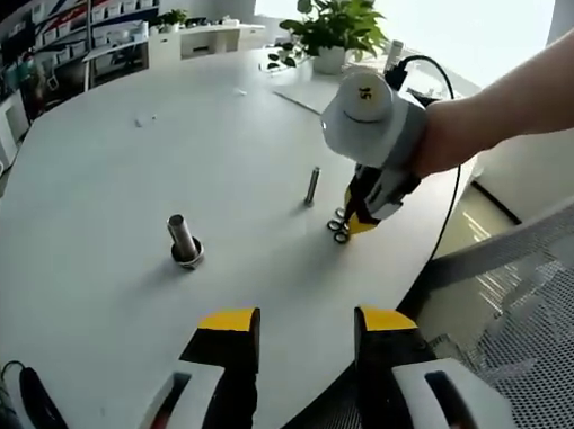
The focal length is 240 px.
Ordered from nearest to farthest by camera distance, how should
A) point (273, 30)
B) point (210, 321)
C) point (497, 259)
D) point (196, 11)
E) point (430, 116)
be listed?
point (210, 321) < point (430, 116) < point (497, 259) < point (273, 30) < point (196, 11)

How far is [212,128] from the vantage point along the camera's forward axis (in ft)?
1.470

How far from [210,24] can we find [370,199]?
13.180 feet

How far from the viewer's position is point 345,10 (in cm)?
63.7

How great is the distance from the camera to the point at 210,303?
0.746 ft

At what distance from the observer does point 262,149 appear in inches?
16.31

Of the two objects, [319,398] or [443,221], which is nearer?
[319,398]

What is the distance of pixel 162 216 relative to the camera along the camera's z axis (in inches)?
11.52

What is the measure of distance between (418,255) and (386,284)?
76 millimetres

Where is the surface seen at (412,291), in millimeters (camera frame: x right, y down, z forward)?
(170, 108, 285)

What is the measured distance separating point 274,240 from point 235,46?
138.24 inches

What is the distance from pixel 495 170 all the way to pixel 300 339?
2481 mm

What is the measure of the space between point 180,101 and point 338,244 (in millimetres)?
538

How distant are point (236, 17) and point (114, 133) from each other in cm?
489.3

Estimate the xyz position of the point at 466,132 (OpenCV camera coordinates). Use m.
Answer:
(0.144, -0.066, 0.144)

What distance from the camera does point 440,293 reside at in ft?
0.930

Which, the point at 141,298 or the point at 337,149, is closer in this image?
the point at 337,149

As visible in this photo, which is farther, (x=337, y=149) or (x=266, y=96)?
(x=266, y=96)

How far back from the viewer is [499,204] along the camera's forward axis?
1697 millimetres

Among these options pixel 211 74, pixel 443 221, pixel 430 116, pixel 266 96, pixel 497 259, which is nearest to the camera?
pixel 430 116

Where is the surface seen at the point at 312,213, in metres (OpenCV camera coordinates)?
(0.035, -0.001, 0.324)

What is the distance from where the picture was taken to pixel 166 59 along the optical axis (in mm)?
2183

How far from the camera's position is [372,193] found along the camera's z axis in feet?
0.768
